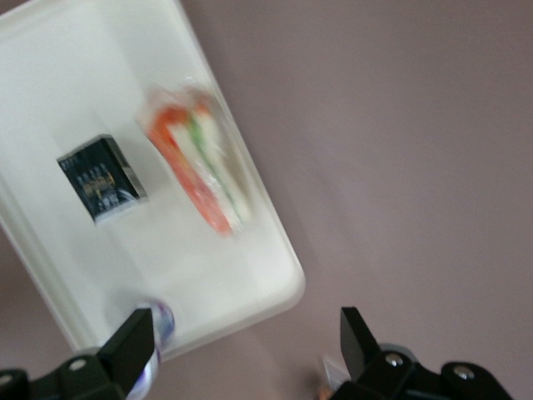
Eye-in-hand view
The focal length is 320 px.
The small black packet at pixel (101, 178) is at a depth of 30.5 centimeters.
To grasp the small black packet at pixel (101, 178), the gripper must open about 5.5 centimeters.
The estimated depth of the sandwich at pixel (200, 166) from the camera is 27.0 centimeters.
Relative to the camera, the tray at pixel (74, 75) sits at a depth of 32.1 centimeters.
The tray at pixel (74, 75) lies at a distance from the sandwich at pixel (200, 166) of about 17.7 centimeters.
